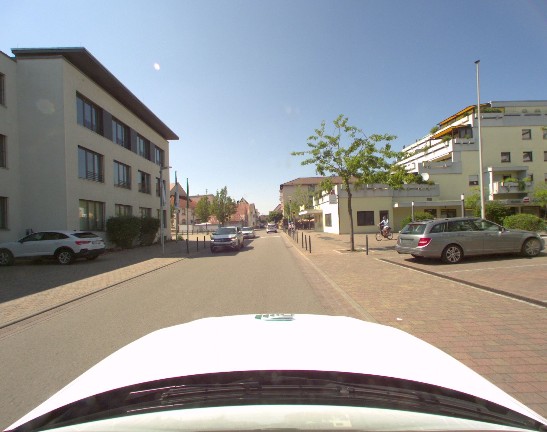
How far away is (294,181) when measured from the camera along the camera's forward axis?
232ft

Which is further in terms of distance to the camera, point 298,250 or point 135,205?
point 135,205

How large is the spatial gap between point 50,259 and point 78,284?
5.83 meters

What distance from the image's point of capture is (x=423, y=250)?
25.9 feet

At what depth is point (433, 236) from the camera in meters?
7.90

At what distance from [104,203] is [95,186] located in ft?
4.58

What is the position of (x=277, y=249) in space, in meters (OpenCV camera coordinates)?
(0.25, 2.17, 16.20)

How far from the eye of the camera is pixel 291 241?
2246 centimetres

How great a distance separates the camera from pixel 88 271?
365 inches

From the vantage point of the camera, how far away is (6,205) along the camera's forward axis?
43.1 feet

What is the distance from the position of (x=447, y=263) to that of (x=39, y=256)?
53.8 ft

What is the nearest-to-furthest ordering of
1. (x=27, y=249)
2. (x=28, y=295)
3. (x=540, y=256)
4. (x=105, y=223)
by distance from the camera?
(x=28, y=295)
(x=540, y=256)
(x=27, y=249)
(x=105, y=223)

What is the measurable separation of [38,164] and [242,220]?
48.0 metres

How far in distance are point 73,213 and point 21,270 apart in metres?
5.04

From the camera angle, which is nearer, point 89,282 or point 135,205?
point 89,282

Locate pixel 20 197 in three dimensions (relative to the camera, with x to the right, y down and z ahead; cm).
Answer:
(-1417, -99, 1366)

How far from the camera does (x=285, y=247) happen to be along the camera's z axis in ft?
57.4

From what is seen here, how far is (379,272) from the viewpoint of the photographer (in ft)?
23.7

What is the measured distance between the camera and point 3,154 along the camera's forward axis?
1313 cm

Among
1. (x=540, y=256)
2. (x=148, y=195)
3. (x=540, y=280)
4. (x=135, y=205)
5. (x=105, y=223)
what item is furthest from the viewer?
(x=148, y=195)

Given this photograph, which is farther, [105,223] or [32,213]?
[105,223]

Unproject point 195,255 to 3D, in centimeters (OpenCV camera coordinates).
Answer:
(-454, 226, 1424)

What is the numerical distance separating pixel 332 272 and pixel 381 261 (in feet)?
8.74
